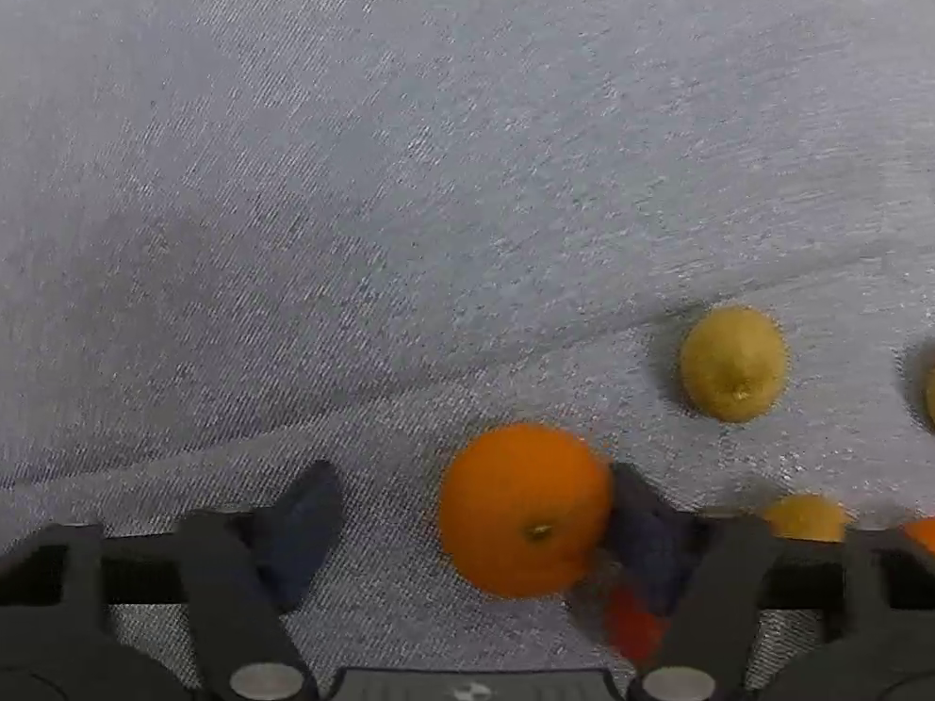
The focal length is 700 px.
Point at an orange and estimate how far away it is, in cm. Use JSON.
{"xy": [526, 497], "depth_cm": 12.9}
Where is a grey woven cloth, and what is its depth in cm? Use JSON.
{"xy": [358, 156], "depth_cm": 17.5}
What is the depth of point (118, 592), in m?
0.08
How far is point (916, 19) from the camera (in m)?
0.19
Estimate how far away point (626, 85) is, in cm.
18.0
